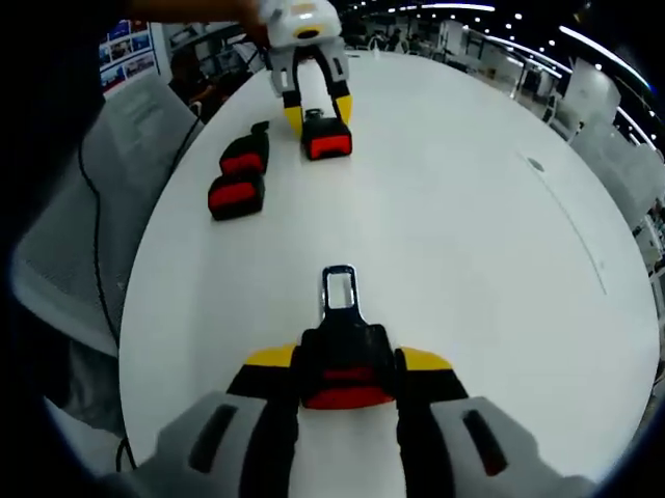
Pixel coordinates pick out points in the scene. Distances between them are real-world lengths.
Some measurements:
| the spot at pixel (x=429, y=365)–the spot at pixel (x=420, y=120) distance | 364mm |
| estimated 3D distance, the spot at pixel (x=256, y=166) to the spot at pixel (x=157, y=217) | 144mm |
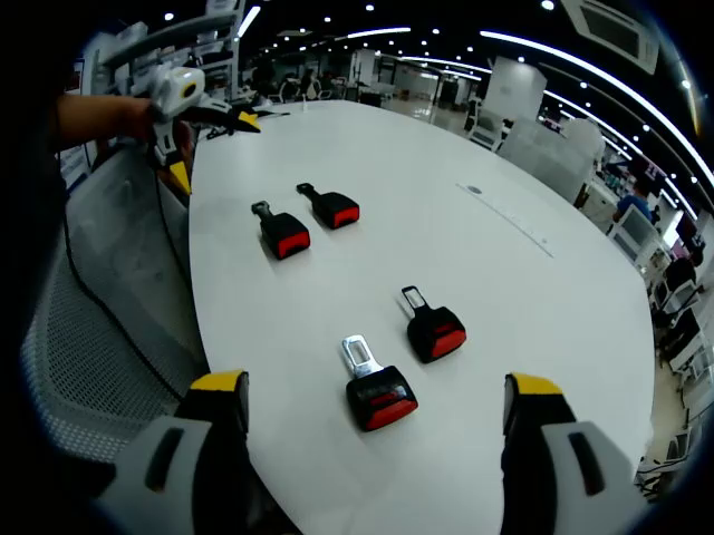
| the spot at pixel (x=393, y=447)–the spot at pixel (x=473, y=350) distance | 137mm |
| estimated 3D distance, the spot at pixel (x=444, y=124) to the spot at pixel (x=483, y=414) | 5078mm |
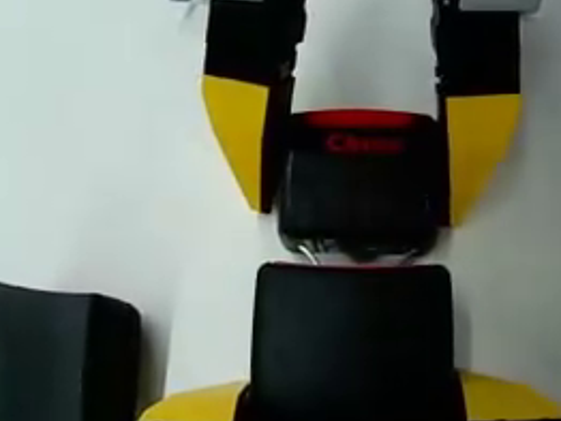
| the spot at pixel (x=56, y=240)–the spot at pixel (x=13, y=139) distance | 66mm |
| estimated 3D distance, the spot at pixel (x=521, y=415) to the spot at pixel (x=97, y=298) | 111mm |
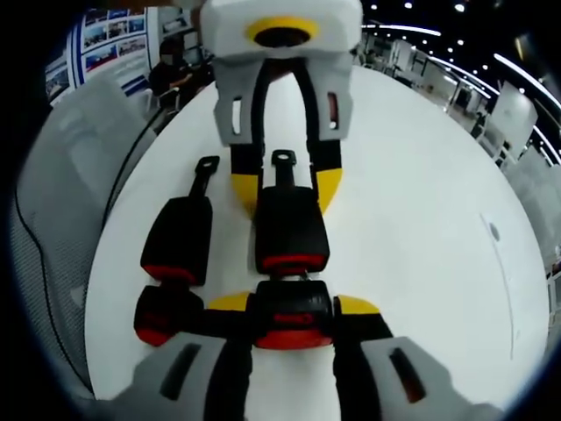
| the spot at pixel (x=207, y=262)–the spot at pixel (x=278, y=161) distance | 133mm |
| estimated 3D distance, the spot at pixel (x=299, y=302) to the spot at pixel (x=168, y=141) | 307mm |
